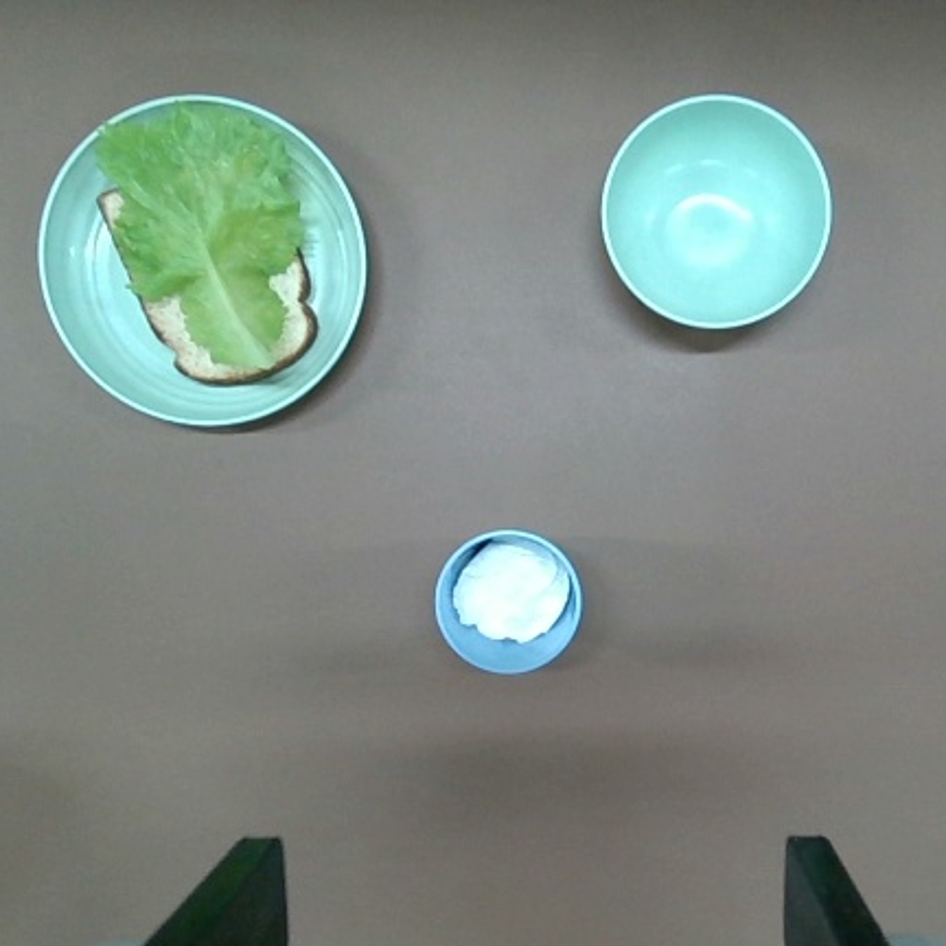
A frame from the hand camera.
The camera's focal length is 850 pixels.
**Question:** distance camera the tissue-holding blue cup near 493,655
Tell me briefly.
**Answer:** Looks like 54 cm.

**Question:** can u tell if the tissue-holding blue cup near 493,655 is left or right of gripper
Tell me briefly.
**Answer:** Going by the photo, left.

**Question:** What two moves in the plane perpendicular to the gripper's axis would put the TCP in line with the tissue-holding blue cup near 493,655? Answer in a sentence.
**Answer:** Shift 5 cm left and 5 cm down.

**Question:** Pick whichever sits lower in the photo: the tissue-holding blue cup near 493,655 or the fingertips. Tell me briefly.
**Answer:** The fingertips are lower in the photo.

